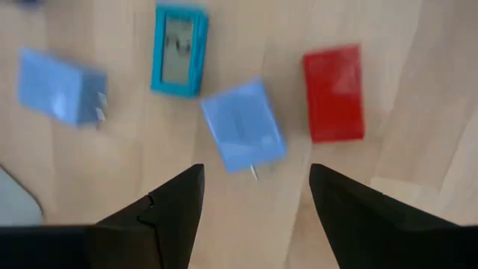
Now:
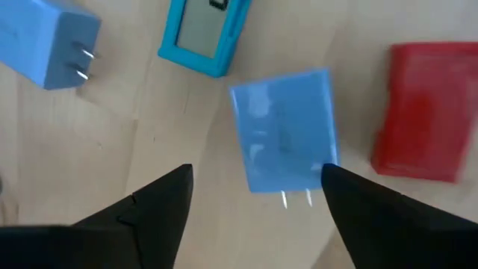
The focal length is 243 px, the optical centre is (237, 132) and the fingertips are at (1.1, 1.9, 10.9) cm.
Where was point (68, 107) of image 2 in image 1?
[91, 141]
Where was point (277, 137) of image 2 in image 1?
[236, 130]
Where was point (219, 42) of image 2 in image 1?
[189, 72]
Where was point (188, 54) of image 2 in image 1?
[170, 85]
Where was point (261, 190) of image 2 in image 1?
[235, 170]
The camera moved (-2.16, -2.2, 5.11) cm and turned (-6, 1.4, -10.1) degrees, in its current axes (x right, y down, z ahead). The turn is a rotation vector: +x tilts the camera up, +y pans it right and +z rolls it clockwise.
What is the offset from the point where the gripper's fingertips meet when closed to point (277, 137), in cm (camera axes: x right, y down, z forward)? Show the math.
Match in image 1: (236, 130)
Lens distortion: small
With the camera's turn undone = (236, 130) rotated by (6, -1.4, 10.1) degrees = (233, 104)
Disparity in x = 233 - 277 = -44 px
Pixels from centre = 233 - 237 = -4 px
Depth = (focal length · move right - pixels from centre · move ahead) / disparity = (243 · (-2.16) - (-4) · 5.11) / (-44) = (-524.88 - (-20.44)) / (-44) = -504.44 / (-44) = 11.5 cm
Right of the camera = (x - centre x) · depth / focal length = (277 - 237) · 11.5 / 243 = 1.9 cm
Down from the camera = (y - centre y) · depth / focal length = (137 - 132) · 11.5 / 243 = 0.2 cm
Offset = (right, down, depth) - fingertips = (1.9, 0.2, 11.5) - (1.1, 1.9, 10.9) = (0.8, -1.7, 0.6) cm
Between the fingers? maybe
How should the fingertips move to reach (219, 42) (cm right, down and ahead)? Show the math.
Match in image 1: (189, 72)
Lens distortion: small
With the camera's turn undone = (189, 72) rotated by (6, -1.4, 10.1) degrees = (195, 36)
Disparity in x = 195 - 219 = -24 px
Pixels from centre = 195 - 237 = -42 px
Depth = (focal length · move right - pixels from centre · move ahead) / disparity = (243 · (-2.16) - (-42) · 5.11) / (-24) = (-524.88 - (-214.62)) / (-24) = -310.26 / (-24) = 12.9 cm
Right of the camera = (x - centre x) · depth / focal length = (219 - 237) · 12.9 / 243 = -1.0 cm
Down from the camera = (y - centre y) · depth / focal length = (42 - 132) · 12.9 / 243 = -4.8 cm
Offset = (right, down, depth) - fingertips = (-1.0, -4.8, 12.9) - (1.1, 1.9, 10.9) = (-2.1, -6.7, 2.0) cm
Between the fingers? no
